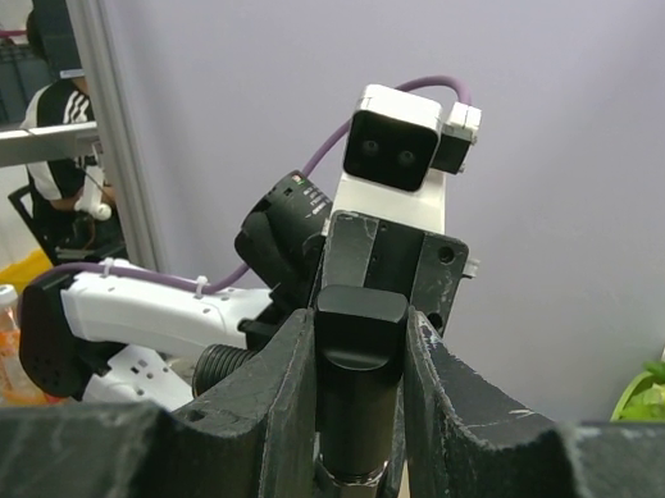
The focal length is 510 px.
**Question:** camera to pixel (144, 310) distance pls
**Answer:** 407 mm

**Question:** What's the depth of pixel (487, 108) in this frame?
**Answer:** 588 mm

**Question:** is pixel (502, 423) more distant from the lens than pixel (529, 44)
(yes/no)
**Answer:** no

